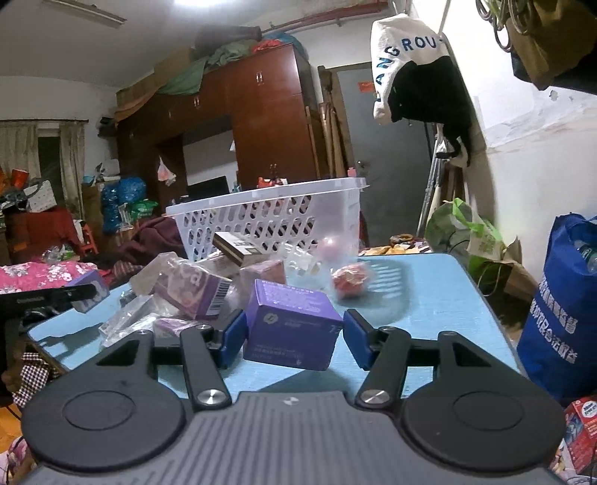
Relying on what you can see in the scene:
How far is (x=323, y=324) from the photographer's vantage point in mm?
127

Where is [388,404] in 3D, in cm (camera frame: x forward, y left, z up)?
(5.5, -2.2, -3.6)

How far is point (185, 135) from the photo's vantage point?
118.03 inches

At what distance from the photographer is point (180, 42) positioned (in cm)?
265.6

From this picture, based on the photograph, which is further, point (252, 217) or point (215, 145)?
point (215, 145)

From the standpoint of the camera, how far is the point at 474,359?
68 millimetres

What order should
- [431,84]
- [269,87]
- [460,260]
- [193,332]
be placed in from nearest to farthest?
[193,332]
[460,260]
[431,84]
[269,87]

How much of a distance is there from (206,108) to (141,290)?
294.3 cm

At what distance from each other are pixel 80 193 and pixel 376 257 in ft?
13.233

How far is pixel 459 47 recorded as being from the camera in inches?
33.78

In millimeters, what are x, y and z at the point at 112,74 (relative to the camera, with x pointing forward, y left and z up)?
(2807, 2720, 2594)

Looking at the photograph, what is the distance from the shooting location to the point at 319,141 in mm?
2579

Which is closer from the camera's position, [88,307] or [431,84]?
[88,307]

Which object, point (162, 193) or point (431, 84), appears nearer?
point (431, 84)

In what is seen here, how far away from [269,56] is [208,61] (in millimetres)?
757

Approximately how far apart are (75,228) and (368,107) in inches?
146.06

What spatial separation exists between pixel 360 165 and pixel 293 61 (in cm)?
124.9

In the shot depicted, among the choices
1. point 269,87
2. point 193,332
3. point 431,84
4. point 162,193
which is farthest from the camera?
point 162,193

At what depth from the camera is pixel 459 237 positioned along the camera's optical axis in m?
0.900

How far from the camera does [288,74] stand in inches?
90.80

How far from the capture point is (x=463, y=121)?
1018 mm

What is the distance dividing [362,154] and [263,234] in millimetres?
2553

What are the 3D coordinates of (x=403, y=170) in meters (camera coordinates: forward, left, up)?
(2.541, -1.065, 0.783)
